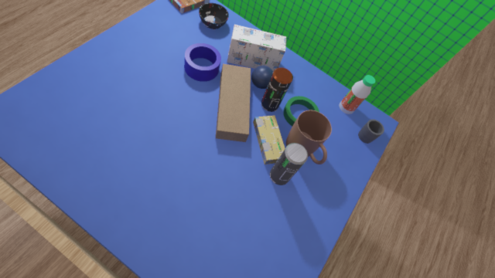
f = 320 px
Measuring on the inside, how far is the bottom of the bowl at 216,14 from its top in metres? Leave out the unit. 0.036
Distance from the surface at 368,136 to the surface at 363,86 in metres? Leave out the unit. 0.138
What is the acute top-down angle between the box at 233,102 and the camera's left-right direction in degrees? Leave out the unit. 89
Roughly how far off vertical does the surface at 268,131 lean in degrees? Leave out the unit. 90
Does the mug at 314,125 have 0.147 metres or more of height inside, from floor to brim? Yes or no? no
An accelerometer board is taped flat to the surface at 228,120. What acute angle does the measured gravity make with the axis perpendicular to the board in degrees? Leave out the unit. 0
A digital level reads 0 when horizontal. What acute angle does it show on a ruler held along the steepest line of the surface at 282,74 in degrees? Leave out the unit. 0
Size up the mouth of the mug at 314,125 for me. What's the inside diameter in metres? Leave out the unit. 0.087
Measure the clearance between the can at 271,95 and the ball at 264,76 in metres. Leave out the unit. 0.016
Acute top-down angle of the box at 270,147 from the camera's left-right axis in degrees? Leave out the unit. 77
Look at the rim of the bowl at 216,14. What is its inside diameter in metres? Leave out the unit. 0.089
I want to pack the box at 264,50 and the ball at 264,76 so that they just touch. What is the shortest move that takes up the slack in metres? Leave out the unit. 0.024
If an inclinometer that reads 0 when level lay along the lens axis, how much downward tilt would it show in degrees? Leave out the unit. 58
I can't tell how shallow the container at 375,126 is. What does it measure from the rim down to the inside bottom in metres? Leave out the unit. 0.052
